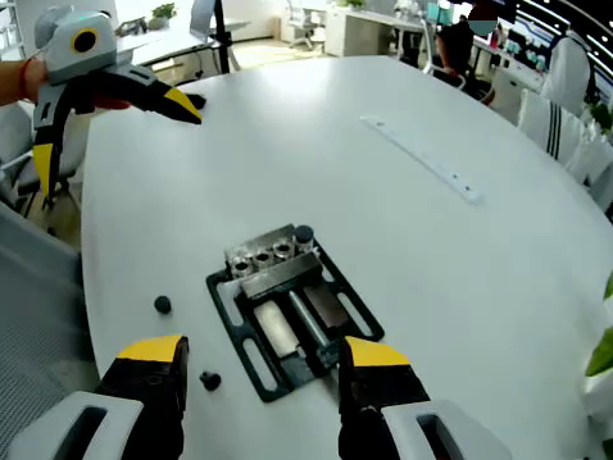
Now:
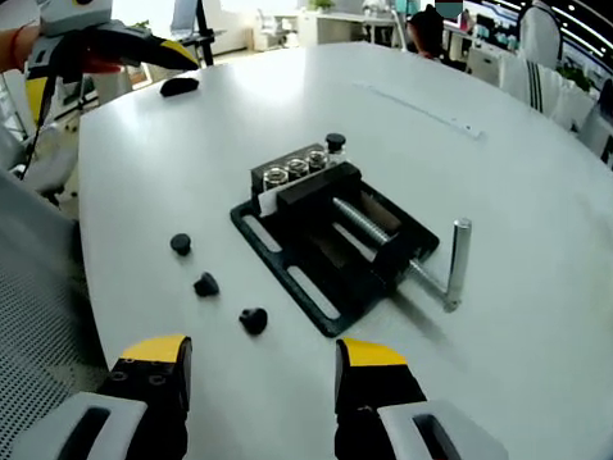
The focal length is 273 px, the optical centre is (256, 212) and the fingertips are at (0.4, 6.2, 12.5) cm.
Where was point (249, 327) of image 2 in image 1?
[206, 385]
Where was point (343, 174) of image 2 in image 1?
[302, 270]
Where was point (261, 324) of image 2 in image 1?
[215, 384]
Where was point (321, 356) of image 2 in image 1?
[259, 418]
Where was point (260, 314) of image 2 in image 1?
[216, 378]
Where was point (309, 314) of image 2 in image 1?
[253, 382]
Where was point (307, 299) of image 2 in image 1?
[253, 371]
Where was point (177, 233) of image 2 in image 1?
[160, 295]
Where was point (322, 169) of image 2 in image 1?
[286, 261]
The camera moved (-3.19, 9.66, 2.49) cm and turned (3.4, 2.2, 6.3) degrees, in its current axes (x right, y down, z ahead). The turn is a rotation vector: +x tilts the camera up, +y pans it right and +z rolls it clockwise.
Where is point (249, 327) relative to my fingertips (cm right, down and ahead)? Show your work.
Match in image 1: (206, 385)
Lens distortion: too large to triangulate
Estimated depth ≈ 17.4 cm
Right of the camera ≈ -0.5 cm
Down from the camera ≈ 7.8 cm
Offset = (right, down, depth) − fingertips = (-0.5, 7.8, 17.4) − (0.4, 6.2, 12.5) = (-0.9, 1.6, 4.9) cm
Is that point where the fingertips would close? no
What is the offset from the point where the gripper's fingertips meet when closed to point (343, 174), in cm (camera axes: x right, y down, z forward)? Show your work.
Match in image 1: (302, 270)
Lens distortion: small
With the camera's turn undone = (302, 270) rotated by (-3.4, -2.2, -6.3) degrees = (299, 282)
Shift in y = 282 − 174 = 108 px
Pixels from centre = 282 − 212 = 70 px
Depth = (focal length × move down − pixels from centre × move ahead) / shift = (273 × 9.66 − 70 × 2.49) / 108 = (2637.18 − 174.3) / 108 = 2462.88 / 108 = 22.8 cm
Right of the camera ≈ 7.5 cm
Down from the camera ≈ -3.3 cm
Offset = (right, down, depth) − fingertips = (7.5, -3.3, 22.8) − (0.4, 6.2, 12.5) = (7.1, -9.5, 10.3) cm
Is that point where the fingertips would close? no
